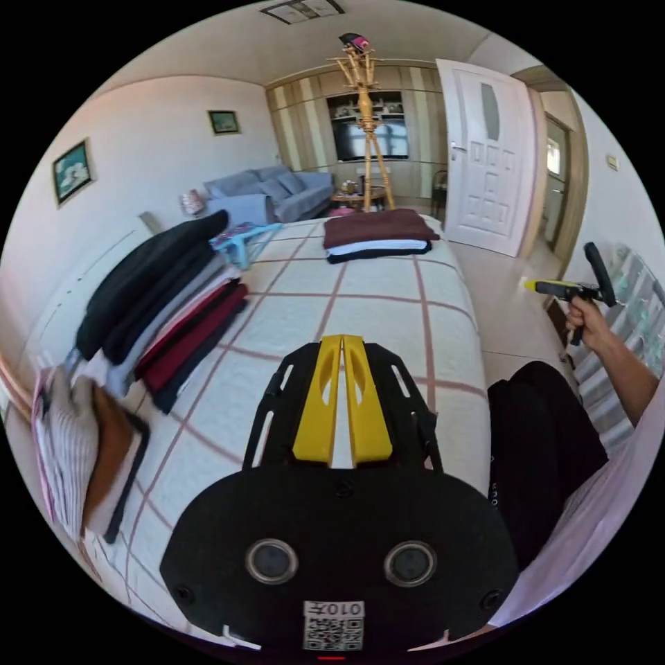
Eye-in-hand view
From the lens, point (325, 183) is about 253.5 centimetres away.
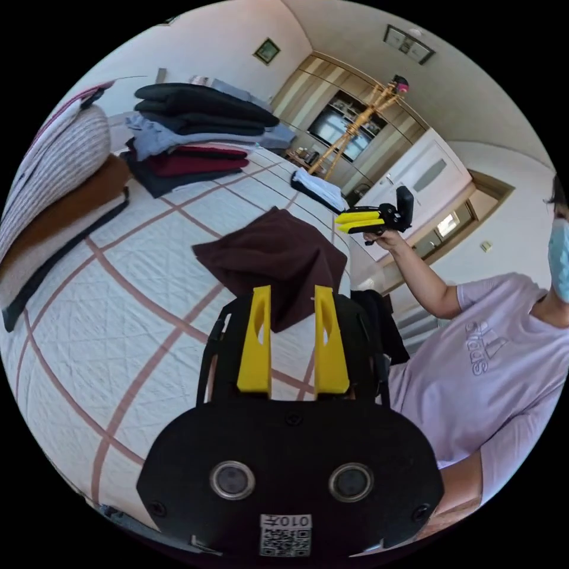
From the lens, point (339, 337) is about 8.1 centimetres away.
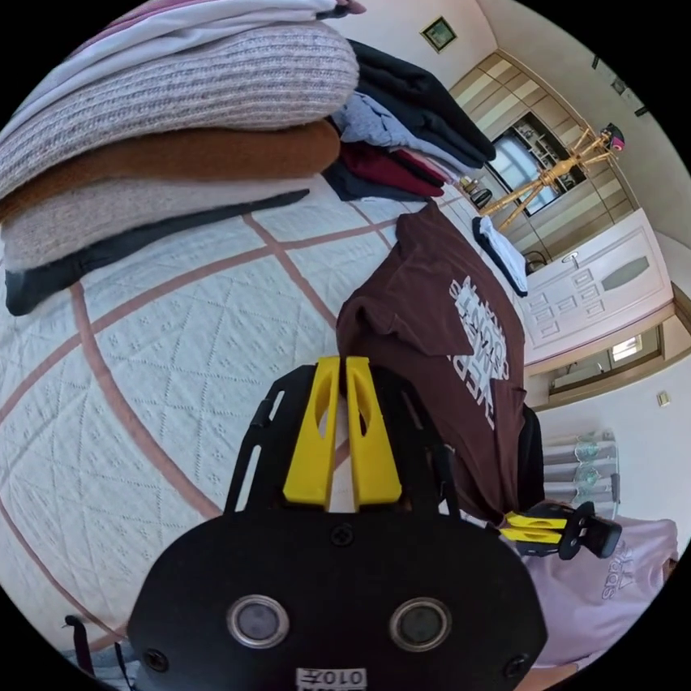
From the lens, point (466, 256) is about 47.2 centimetres away.
